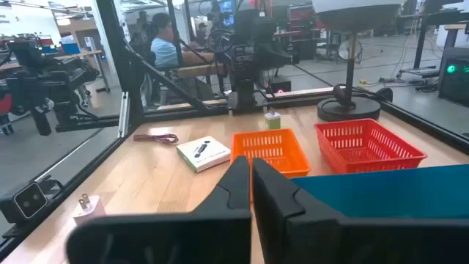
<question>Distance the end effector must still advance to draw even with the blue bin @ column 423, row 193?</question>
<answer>14.6 cm</answer>
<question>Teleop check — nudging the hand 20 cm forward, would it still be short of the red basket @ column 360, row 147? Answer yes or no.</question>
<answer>yes</answer>
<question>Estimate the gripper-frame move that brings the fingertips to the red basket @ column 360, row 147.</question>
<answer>right by 23.7 cm, down by 13.8 cm, forward by 32.9 cm</answer>
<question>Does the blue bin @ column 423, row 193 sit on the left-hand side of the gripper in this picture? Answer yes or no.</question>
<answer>no</answer>
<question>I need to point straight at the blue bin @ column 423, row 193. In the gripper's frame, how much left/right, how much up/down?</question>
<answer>right by 21.8 cm, down by 11.5 cm</answer>
